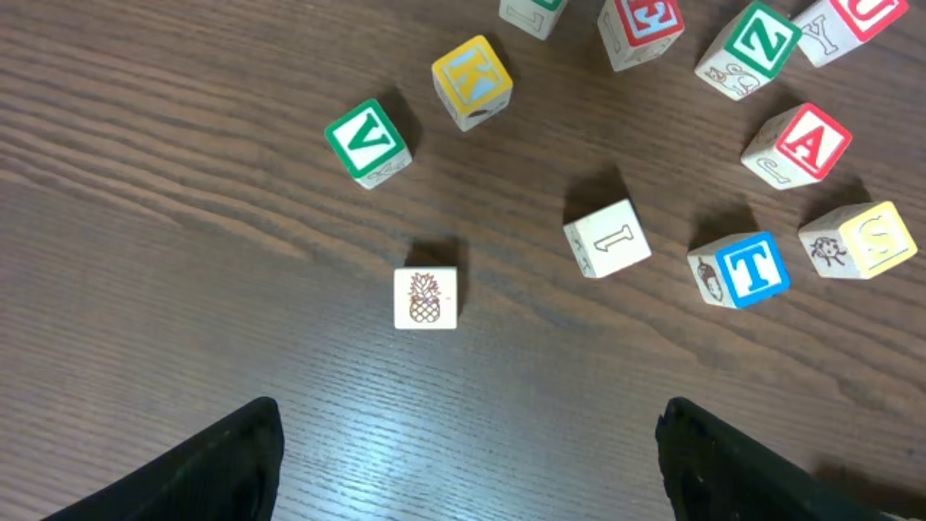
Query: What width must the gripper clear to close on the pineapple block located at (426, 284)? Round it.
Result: 3 cm
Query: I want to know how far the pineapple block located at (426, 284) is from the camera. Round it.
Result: 23 cm
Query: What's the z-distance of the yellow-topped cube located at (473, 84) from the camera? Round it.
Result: 23 cm
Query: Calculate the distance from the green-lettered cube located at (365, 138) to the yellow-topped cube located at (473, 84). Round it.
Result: 6 cm
